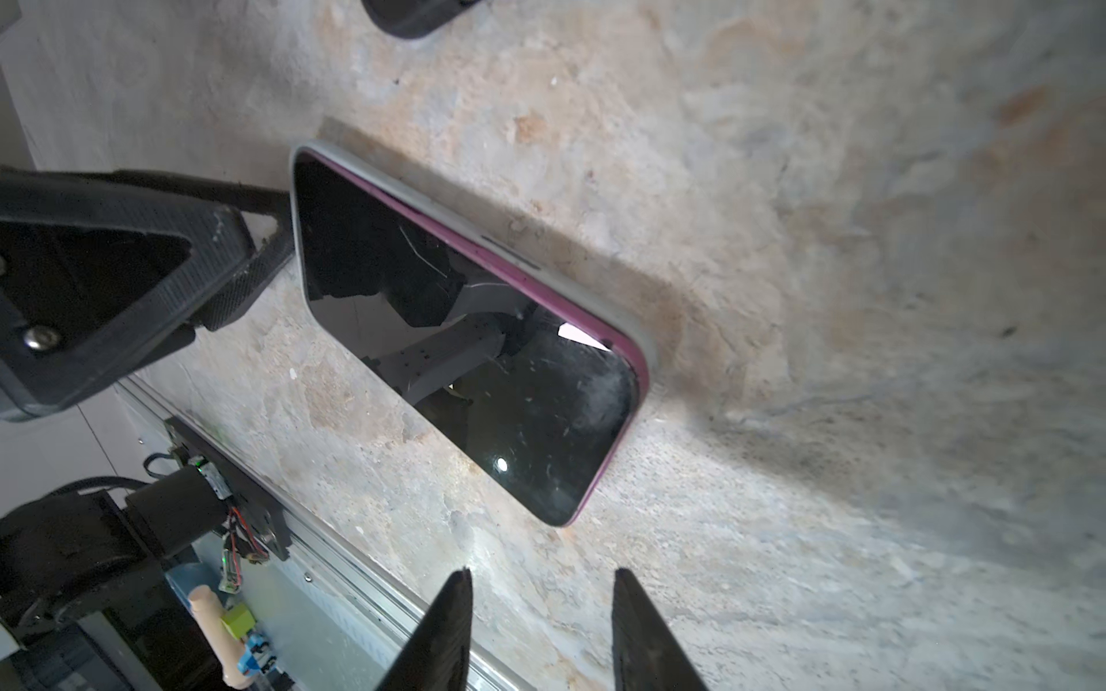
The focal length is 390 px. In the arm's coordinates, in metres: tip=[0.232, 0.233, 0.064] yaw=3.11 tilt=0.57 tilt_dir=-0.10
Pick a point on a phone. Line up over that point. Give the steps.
Phone: pixel (512, 358)
Spot straight below the gripper: (595, 493)
Offset right in the picture ≈ -0.029 m
Offset up in the picture ≈ 0.039 m
Picture right, in the arm's axes = (cos(yaw), sin(yaw)) = (cos(3.11), sin(3.11)) = (-1.000, 0.032)
Picture up, in the arm's axes = (-sin(yaw), cos(yaw)) = (-0.032, -1.000)
Move = offset right × picture right + offset up × picture up = -0.029 × (-1.000, 0.032) + 0.039 × (-0.032, -1.000) = (0.028, -0.040) m
Goal = tip + move = (0.232, 0.233) + (0.028, -0.040) = (0.260, 0.193) m
Distance to move = √(0.028² + (-0.040)²) = 0.049 m
Lined up to begin with (within 0.02 m)? 0.049 ≥ 0.02, so no
